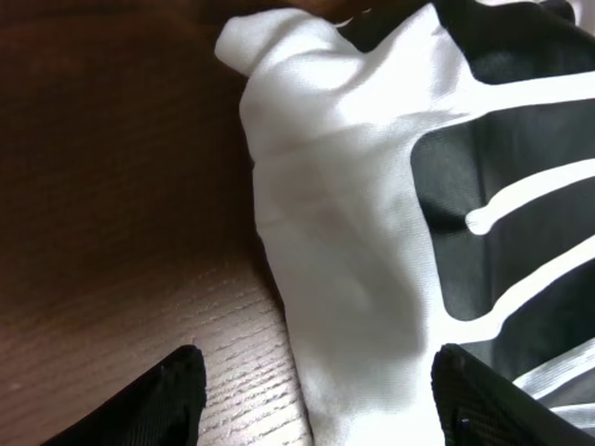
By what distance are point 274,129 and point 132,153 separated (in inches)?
2.12

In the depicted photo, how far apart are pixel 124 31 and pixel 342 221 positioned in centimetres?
9.5

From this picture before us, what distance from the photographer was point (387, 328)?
0.368ft

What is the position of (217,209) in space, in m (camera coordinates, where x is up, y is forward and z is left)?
(0.005, 0.141, 0.027)

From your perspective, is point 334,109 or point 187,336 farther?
point 187,336

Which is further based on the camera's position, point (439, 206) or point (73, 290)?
point (73, 290)

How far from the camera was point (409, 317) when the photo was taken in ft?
0.352

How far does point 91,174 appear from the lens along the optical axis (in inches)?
5.18

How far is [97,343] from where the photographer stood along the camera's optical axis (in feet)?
0.439

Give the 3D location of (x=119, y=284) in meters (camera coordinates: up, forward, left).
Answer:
(-0.020, 0.135, 0.058)

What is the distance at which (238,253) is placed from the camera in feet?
0.470

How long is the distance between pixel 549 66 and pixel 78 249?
0.156 metres

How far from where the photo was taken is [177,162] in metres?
0.137

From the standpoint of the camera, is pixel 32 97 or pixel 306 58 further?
pixel 32 97

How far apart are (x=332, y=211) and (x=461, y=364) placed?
0.050 meters

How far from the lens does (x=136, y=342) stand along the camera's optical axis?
137mm

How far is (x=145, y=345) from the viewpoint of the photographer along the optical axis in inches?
5.40

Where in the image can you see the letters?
[541, 186]
